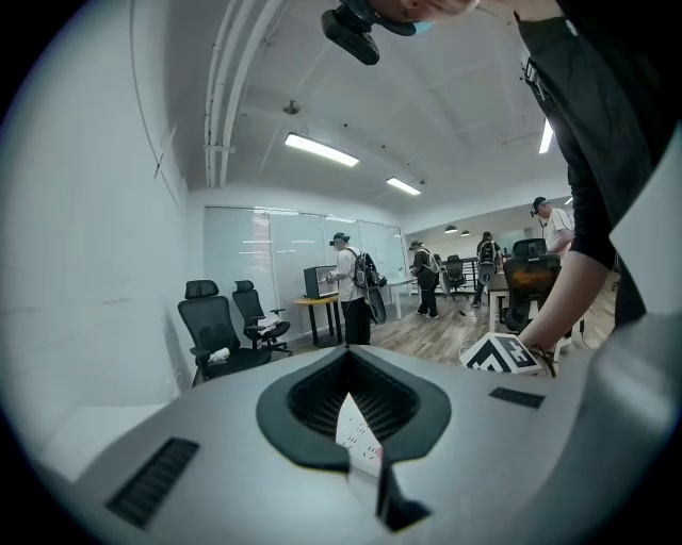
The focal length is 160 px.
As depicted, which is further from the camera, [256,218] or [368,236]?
[368,236]

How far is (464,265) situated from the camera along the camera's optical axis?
4376 mm

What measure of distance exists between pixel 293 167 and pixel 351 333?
10.643 feet

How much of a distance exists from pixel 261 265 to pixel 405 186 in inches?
130.36

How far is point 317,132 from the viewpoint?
7.080 feet

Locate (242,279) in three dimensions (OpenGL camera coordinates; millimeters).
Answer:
(-1595, -122, -2284)

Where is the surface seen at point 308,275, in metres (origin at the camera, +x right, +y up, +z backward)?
(-0.561, -0.055, -2.495)

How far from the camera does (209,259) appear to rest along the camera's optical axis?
1.973 m

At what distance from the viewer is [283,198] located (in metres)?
2.811

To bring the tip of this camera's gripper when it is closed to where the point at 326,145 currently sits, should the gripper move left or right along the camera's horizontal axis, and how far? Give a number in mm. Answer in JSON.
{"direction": "left", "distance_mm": 250}

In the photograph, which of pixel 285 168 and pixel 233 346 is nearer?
pixel 233 346

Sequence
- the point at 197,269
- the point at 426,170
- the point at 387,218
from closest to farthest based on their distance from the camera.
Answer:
the point at 197,269 < the point at 426,170 < the point at 387,218

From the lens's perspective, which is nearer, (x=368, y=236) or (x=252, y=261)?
(x=252, y=261)

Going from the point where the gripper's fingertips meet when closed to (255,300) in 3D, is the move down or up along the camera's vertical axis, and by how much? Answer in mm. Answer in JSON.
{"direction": "down", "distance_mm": 386}

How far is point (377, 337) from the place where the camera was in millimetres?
2429

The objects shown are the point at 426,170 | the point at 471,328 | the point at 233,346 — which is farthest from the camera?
the point at 426,170

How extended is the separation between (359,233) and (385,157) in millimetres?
1918

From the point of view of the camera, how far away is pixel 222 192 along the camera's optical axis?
2091mm

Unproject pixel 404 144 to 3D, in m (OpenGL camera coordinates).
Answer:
(1.308, 2.781, -2.847)

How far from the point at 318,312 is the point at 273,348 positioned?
1156 mm

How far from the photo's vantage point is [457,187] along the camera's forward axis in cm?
365.0

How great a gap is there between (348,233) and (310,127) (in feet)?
7.678

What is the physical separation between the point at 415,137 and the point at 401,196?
2192 millimetres

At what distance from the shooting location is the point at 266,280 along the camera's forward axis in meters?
2.545

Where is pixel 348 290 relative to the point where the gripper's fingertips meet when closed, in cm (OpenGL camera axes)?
(4.6, -15.2, -167.1)

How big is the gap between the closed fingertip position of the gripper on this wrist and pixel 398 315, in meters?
3.381

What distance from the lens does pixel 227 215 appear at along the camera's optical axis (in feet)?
7.117
